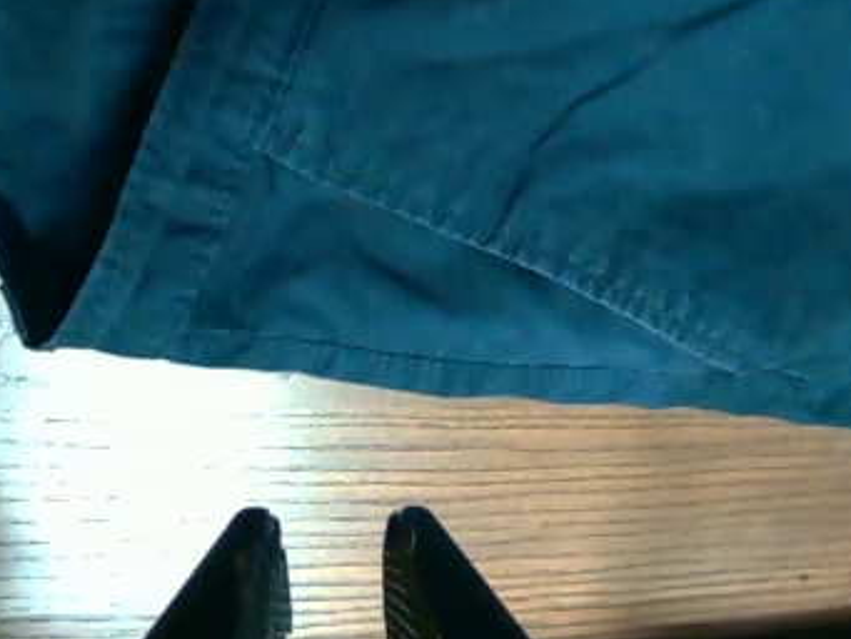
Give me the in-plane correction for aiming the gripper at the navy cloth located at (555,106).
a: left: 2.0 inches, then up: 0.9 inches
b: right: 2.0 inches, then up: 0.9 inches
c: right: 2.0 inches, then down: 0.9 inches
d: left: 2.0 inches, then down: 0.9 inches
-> b
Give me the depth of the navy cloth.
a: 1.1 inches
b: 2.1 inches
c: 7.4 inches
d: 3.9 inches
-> c
